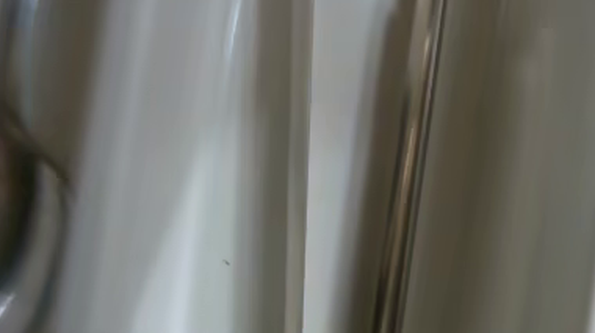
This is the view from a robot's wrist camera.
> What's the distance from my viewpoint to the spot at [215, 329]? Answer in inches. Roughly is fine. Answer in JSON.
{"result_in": 5}
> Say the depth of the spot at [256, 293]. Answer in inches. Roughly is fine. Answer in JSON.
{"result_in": 5}
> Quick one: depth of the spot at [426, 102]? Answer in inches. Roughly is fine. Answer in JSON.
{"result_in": 6}
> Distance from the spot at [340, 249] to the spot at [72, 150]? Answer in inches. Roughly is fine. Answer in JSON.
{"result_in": 3}
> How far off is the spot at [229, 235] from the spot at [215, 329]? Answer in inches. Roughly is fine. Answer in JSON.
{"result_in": 1}
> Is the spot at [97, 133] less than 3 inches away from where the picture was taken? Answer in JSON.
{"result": false}
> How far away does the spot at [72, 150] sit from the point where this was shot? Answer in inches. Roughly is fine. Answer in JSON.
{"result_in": 5}
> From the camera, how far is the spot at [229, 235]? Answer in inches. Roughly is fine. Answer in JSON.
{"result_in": 5}
